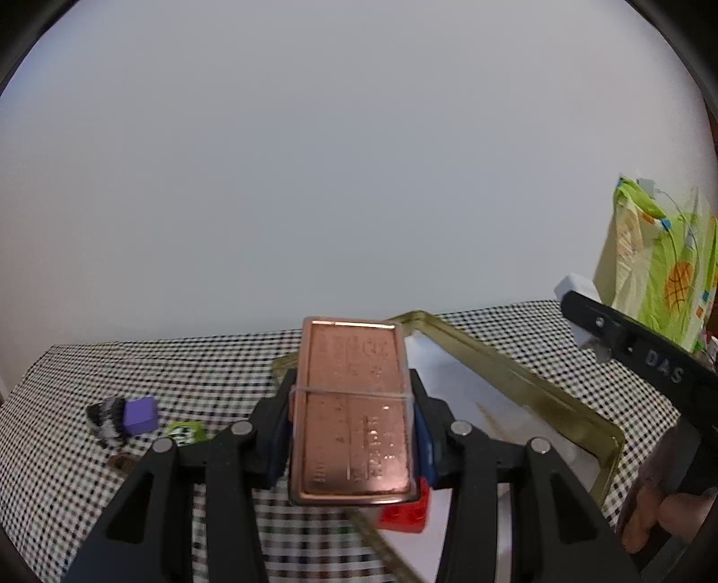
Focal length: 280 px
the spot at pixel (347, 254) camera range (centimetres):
34.6
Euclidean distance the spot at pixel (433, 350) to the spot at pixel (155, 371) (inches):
13.5
